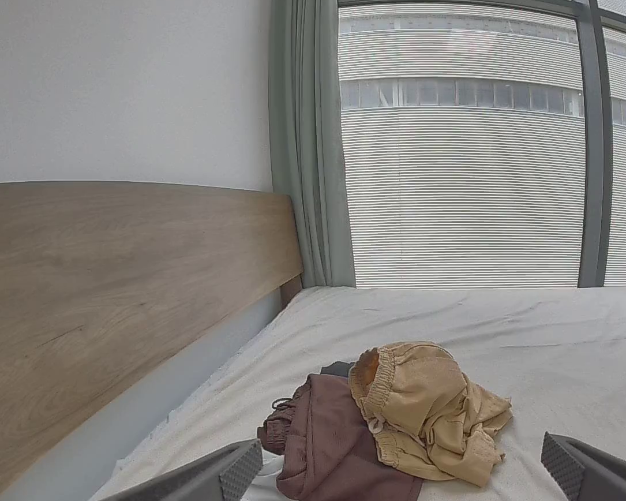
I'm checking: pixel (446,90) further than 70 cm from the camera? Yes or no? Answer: Yes
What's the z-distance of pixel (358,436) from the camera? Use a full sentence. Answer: The depth of pixel (358,436) is 39 cm.
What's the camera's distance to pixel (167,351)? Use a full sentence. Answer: The distance from the camera to pixel (167,351) is 65 cm.
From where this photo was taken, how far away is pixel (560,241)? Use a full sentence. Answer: Seen from the camera, pixel (560,241) lies at a depth of 129 cm.
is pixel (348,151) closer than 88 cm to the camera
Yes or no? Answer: No
